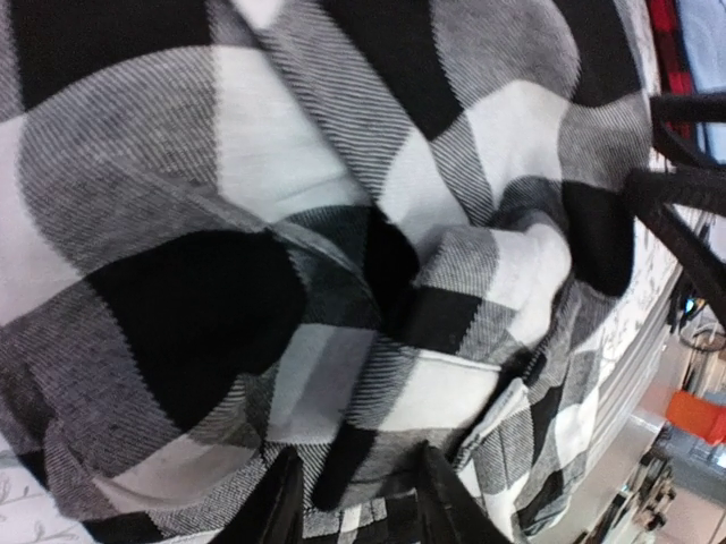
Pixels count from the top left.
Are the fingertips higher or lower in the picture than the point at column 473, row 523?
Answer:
higher
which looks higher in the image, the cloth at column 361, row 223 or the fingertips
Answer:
the cloth at column 361, row 223
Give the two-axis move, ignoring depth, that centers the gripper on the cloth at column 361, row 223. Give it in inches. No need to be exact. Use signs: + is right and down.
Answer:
(0, -2)
